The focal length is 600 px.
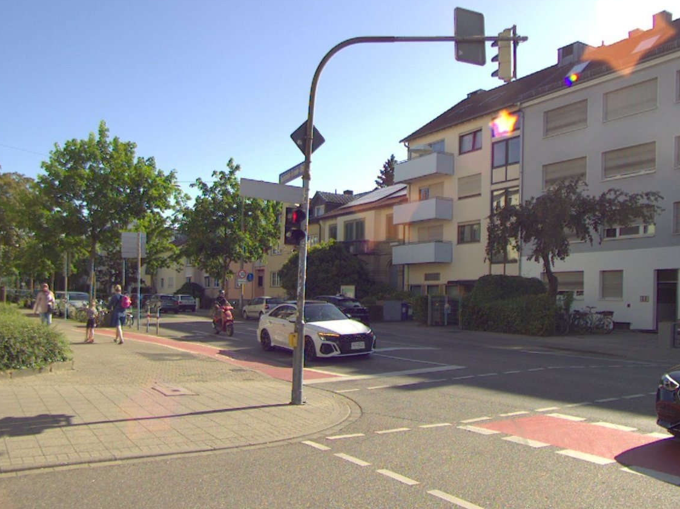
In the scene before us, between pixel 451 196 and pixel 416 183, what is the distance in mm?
3688

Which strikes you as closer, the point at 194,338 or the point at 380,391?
the point at 380,391

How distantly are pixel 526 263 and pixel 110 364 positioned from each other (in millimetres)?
26917

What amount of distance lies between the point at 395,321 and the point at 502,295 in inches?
236

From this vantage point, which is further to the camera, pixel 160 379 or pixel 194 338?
pixel 194 338

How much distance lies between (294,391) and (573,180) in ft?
69.3

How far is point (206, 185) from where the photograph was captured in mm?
42055

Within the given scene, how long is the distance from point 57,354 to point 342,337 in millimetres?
6881

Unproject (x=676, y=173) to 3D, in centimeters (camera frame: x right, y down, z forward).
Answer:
(1472, -338, 2762)

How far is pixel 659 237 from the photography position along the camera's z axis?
28.0 m

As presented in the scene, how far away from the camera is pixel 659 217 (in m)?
28.1

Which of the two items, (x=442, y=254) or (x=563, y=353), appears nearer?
(x=563, y=353)

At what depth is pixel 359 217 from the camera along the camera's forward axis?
46514 mm

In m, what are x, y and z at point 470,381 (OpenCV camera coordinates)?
(2.32, 2.19, 10.70)

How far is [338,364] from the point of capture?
13781 millimetres

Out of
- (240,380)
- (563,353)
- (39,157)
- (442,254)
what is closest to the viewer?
(240,380)

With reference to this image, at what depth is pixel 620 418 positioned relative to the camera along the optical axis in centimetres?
783

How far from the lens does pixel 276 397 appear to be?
29.2 feet

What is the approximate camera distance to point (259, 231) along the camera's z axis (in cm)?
4347

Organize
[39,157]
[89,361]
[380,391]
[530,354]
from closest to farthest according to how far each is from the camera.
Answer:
1. [380,391]
2. [89,361]
3. [530,354]
4. [39,157]

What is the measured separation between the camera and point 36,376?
964 cm

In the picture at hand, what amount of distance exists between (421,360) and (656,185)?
19743 millimetres

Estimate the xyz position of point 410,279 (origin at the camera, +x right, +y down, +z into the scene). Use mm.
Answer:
(4895, 1717, 42239)
